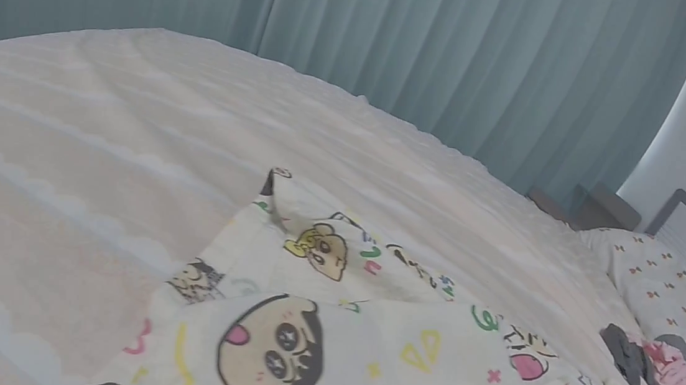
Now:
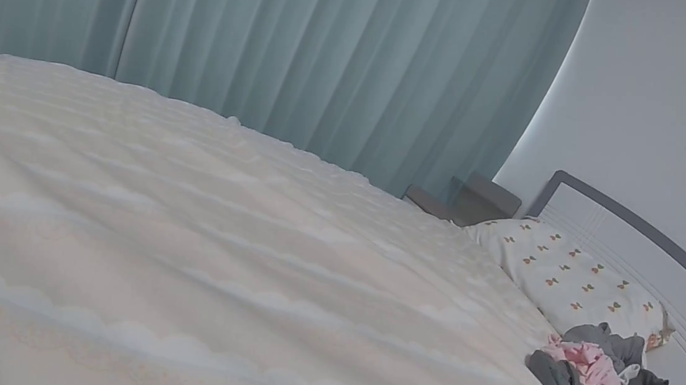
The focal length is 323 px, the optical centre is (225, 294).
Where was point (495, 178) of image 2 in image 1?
[620, 191]
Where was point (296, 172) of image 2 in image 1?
[413, 143]
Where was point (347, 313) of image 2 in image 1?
[429, 219]
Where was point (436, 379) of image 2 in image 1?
[495, 279]
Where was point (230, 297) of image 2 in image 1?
[344, 183]
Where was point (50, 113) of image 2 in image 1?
[213, 72]
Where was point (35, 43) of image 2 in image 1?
[184, 19]
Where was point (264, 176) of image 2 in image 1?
[382, 137]
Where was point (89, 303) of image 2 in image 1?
[258, 161]
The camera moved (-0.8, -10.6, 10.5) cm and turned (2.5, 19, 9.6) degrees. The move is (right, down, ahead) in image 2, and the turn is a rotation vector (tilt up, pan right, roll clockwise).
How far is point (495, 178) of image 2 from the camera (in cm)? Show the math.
Match in image 1: (620, 191)
Lens distortion: too large to triangulate
Depth ~ 120.3 cm
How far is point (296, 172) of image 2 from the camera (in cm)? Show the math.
Match in image 1: (413, 143)
Lens distortion: too large to triangulate
Depth ~ 59.6 cm
